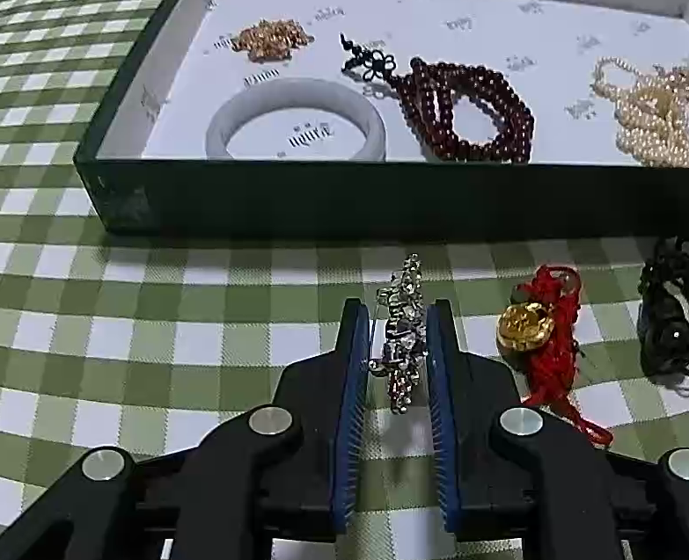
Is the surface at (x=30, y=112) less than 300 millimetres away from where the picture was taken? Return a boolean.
True
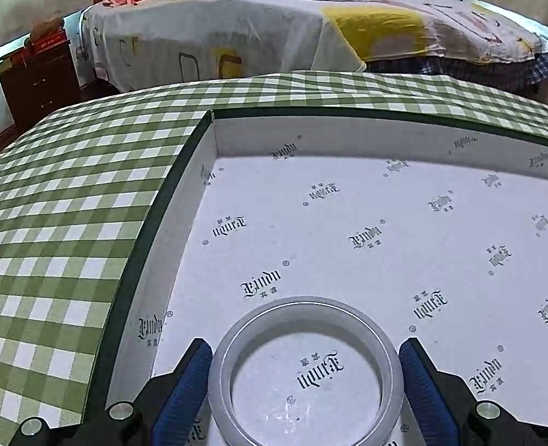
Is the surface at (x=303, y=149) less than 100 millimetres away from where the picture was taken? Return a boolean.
False
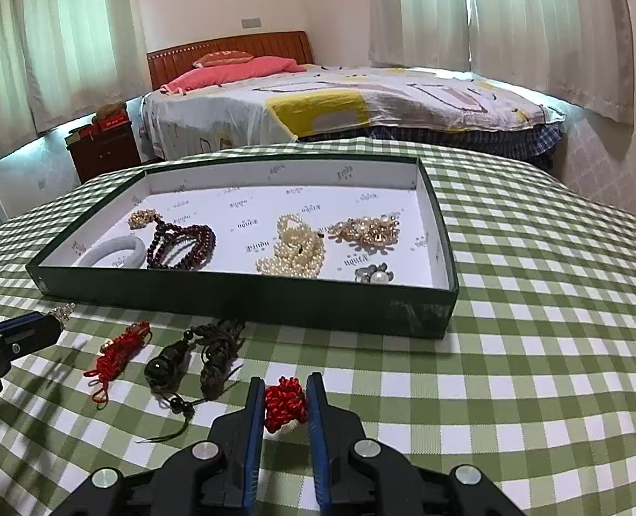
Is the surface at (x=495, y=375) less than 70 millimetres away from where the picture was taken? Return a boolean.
False
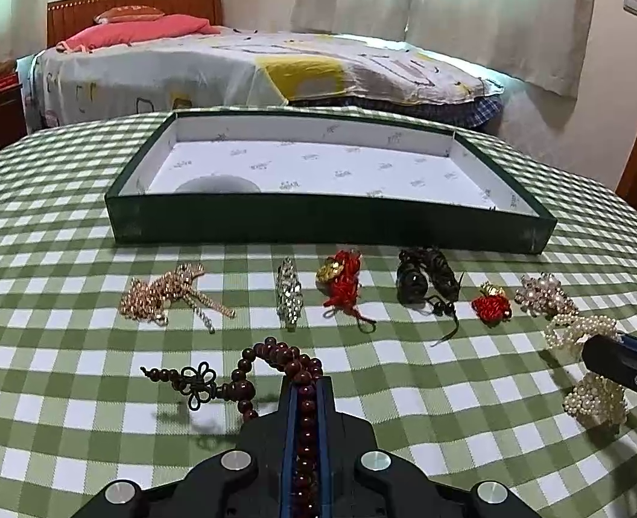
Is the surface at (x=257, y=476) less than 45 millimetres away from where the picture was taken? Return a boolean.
False
